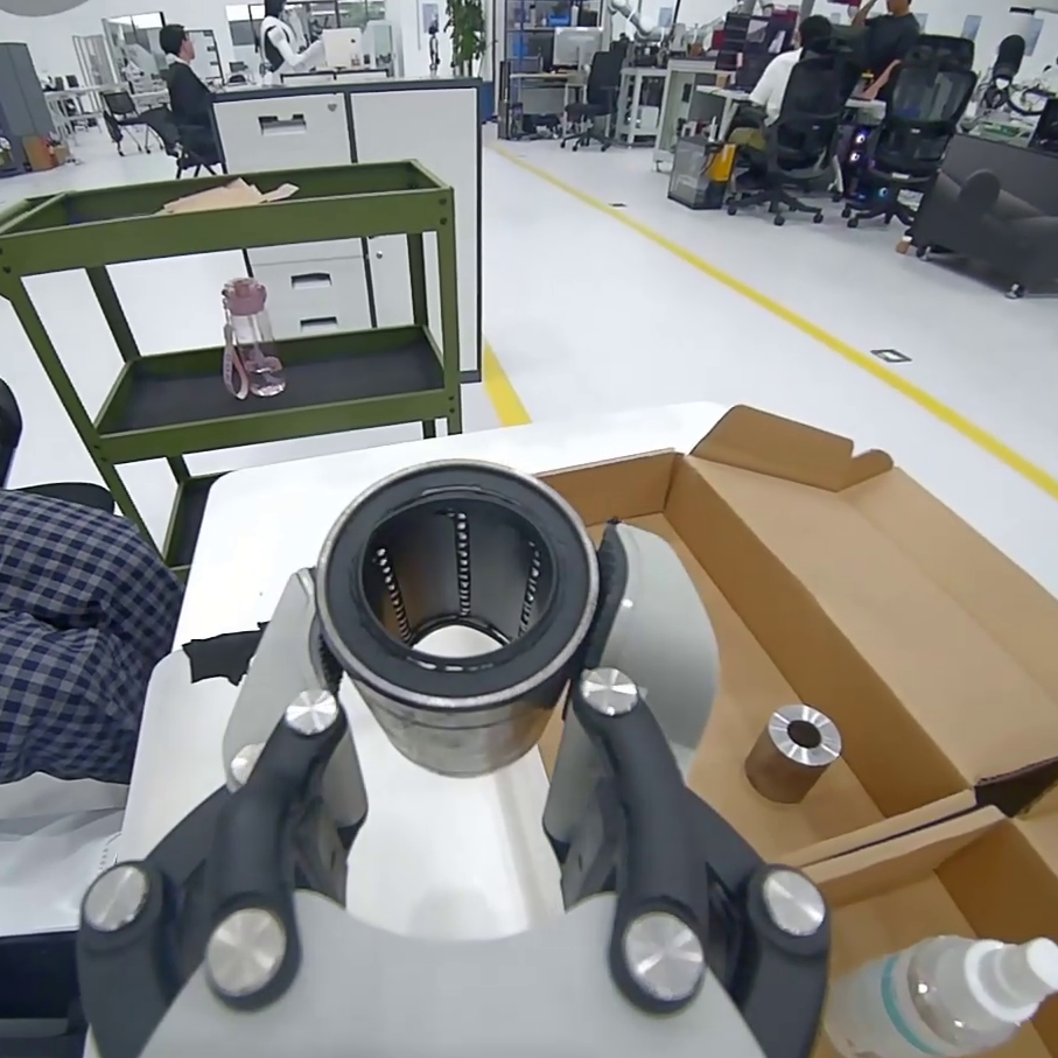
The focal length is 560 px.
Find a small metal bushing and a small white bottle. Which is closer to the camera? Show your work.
Small metal bushing: pixel (791, 752), depth ~ 29.9 cm
Small white bottle: pixel (937, 996), depth ~ 18.1 cm
Depths: 18.1 < 29.9
Closer to the camera: small white bottle
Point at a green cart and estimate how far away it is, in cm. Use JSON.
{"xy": [289, 420], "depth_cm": 96.8}
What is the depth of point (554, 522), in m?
0.11
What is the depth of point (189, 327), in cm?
242.2
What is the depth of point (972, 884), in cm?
26.9
